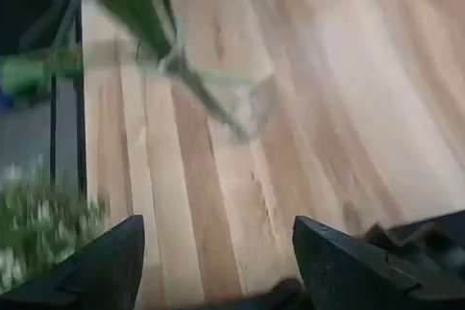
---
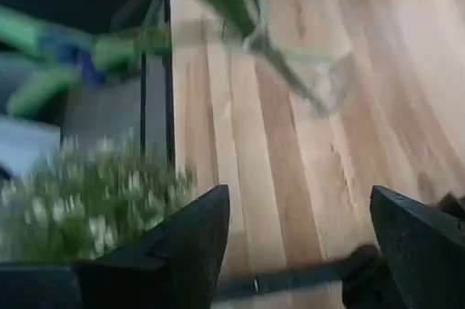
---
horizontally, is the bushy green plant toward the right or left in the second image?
Left
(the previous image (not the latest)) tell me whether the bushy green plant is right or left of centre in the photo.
Left
